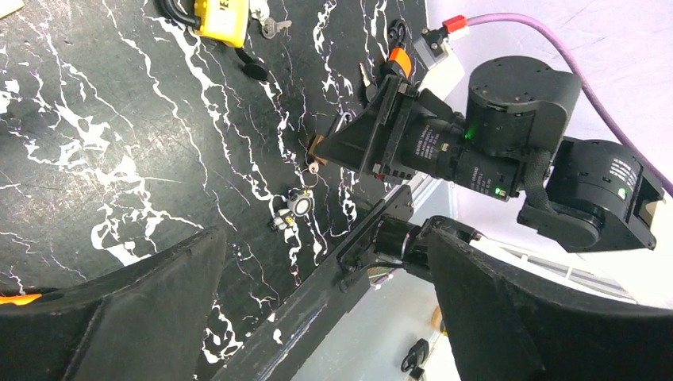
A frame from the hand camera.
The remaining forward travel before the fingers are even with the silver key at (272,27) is 0.257 meters.
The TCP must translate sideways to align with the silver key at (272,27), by 0.054 meters to the left.
